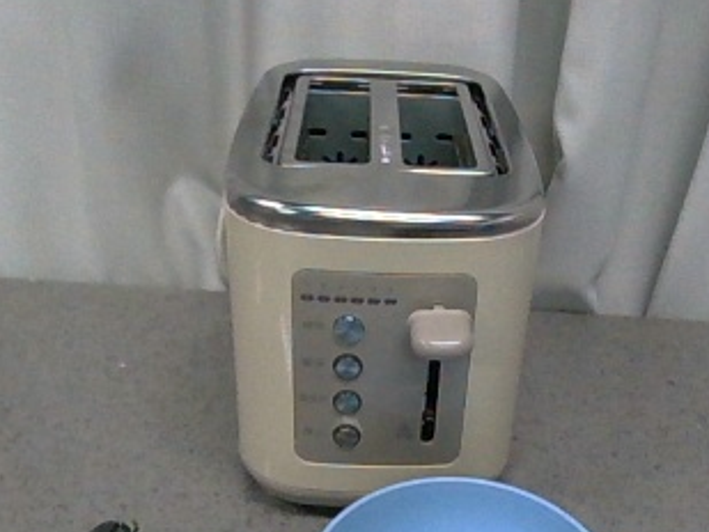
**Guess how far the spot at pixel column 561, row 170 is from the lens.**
63.6 centimeters

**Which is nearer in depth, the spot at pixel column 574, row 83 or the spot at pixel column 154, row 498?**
the spot at pixel column 154, row 498

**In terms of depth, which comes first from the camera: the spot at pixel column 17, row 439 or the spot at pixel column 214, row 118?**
the spot at pixel column 17, row 439

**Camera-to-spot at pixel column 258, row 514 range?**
49.3 centimeters

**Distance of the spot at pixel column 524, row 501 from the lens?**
42.8 centimeters

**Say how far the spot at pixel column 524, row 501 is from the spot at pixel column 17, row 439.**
31.1 centimeters

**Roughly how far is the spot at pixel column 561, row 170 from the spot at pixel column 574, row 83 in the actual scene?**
6.0 centimeters

